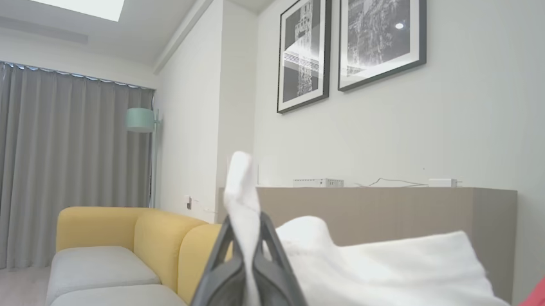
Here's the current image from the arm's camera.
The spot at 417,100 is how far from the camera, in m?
Approximately 1.248 metres

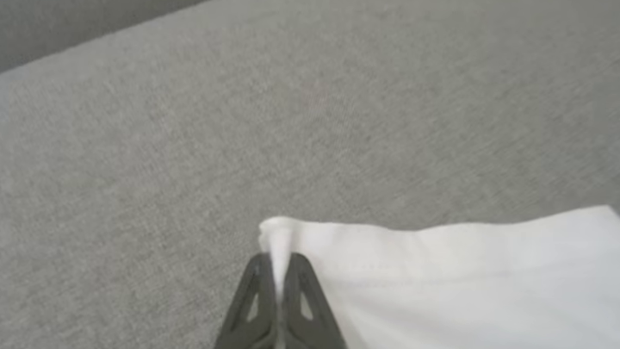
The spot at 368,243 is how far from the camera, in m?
Approximately 0.129 metres

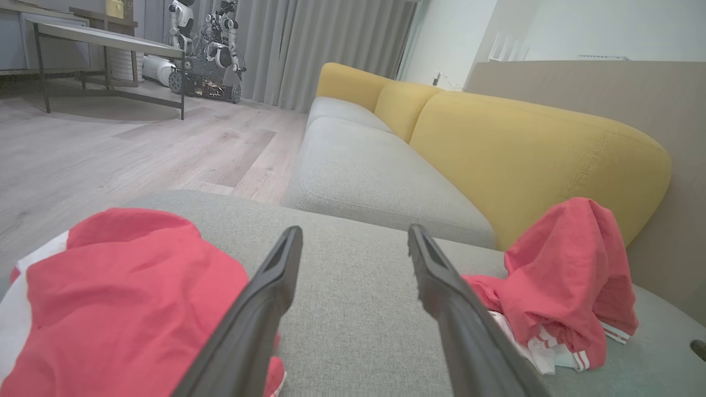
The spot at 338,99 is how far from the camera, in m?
Approximately 2.732 metres

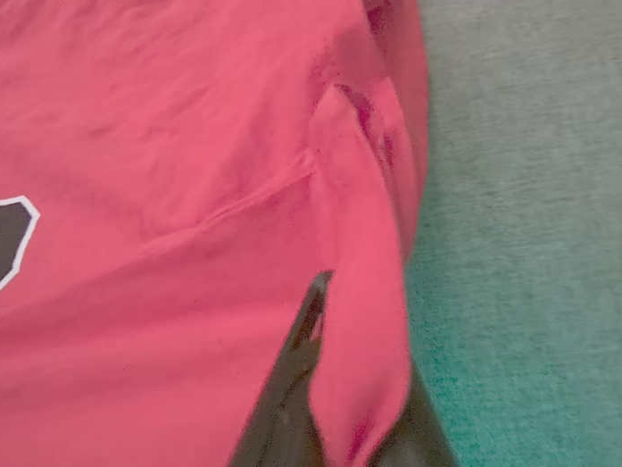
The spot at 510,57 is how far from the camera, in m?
Approximately 0.147 metres

